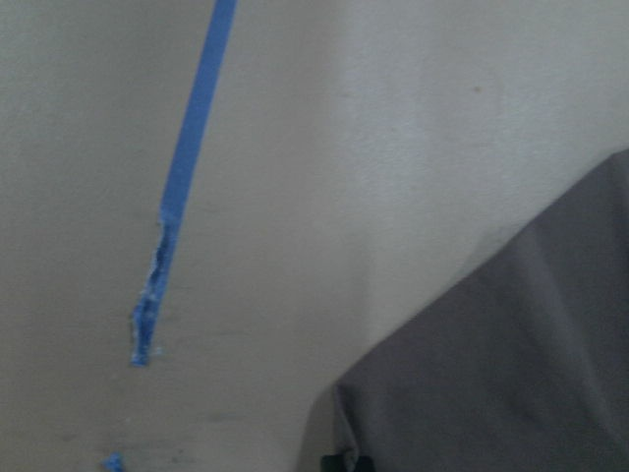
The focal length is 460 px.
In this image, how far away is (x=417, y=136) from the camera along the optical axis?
0.20 meters

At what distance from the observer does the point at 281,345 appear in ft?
0.58

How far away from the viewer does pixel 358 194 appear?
194 mm

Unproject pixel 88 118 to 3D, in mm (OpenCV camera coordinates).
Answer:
(-95, -51, 192)

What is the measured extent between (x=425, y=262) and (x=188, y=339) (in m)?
0.10

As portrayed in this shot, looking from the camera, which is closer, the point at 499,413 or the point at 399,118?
the point at 499,413

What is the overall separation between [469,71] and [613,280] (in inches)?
4.41

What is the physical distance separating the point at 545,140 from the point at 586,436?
125mm

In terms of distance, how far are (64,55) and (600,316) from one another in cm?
25.4

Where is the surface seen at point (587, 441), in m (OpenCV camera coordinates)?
(0.106, 0.079, 0.177)

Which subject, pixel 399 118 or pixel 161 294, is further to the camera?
pixel 399 118

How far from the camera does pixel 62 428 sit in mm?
164

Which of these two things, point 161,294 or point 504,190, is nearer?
point 161,294

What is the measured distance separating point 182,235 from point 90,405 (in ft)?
0.23

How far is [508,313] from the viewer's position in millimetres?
187

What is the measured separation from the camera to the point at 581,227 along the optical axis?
7.81 inches

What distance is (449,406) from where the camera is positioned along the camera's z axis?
0.579 feet

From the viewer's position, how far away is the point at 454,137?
0.20m

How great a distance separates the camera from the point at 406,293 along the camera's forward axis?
186 millimetres

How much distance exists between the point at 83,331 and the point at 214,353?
50 mm

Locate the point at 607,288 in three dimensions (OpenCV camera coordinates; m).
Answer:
(0.124, 0.021, 0.193)
